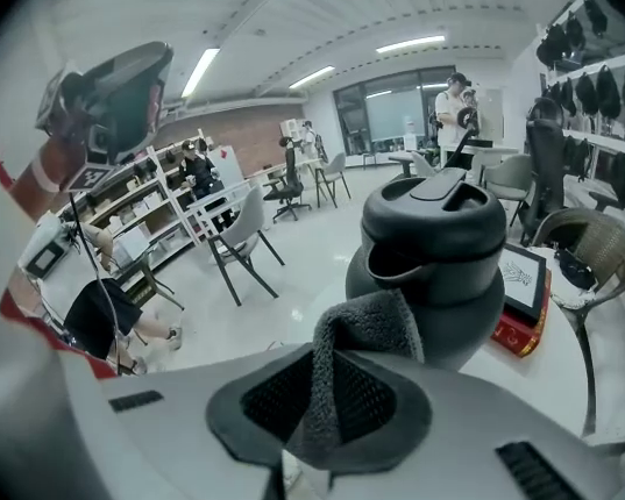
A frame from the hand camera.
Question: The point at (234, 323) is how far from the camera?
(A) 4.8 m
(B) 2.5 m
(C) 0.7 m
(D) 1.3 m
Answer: D

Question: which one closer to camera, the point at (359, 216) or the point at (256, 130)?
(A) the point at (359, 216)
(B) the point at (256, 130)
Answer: A

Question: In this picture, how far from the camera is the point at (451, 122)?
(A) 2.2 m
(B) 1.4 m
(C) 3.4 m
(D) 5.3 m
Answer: B

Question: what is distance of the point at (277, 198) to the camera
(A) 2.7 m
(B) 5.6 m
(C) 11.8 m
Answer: A

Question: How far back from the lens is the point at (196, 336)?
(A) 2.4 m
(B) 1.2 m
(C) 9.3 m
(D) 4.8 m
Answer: B

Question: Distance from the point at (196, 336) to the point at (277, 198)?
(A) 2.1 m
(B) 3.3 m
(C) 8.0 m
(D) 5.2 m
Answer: A

